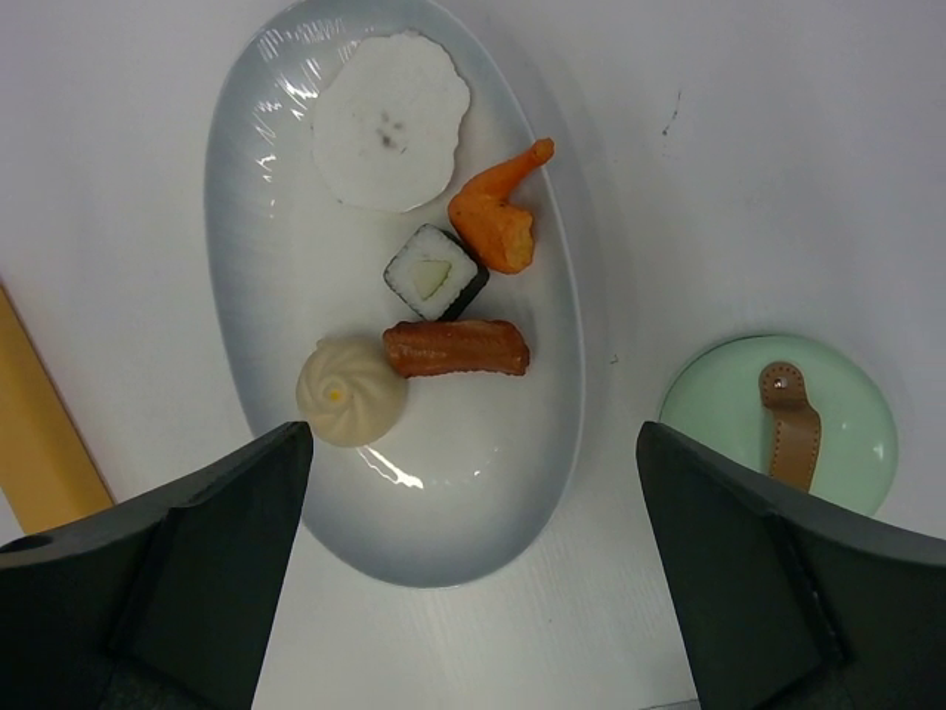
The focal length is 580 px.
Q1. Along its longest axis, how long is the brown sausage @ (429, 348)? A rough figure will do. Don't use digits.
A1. Seventy-three millimetres.

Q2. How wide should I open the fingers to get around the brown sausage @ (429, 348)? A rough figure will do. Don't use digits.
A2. Twenty-six millimetres.

